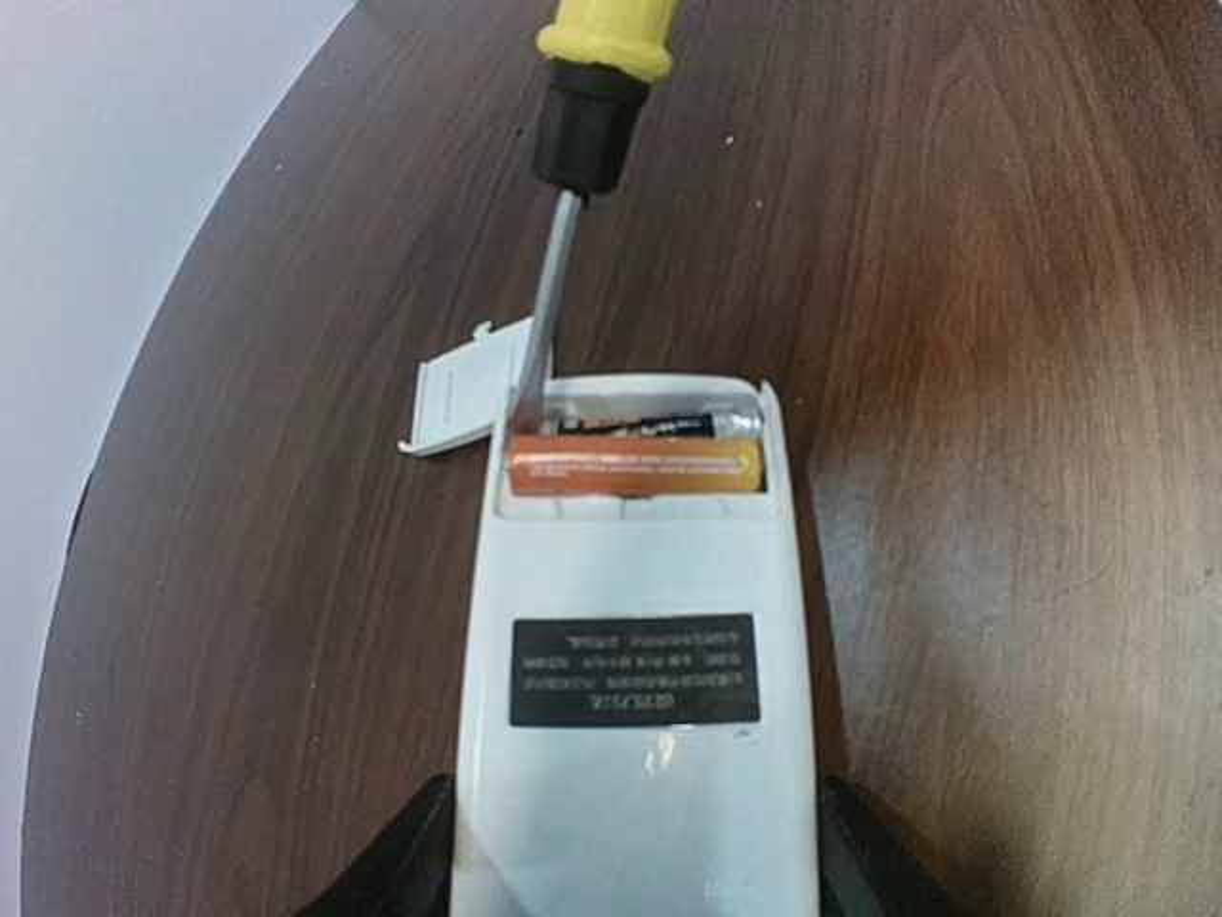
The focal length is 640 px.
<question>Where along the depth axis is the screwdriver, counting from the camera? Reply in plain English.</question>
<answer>It's about 7.1 cm away.</answer>
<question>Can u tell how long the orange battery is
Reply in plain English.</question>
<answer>I make the orange battery about 4.3 cm.</answer>
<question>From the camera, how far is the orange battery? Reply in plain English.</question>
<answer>Maybe 10.8 cm.</answer>
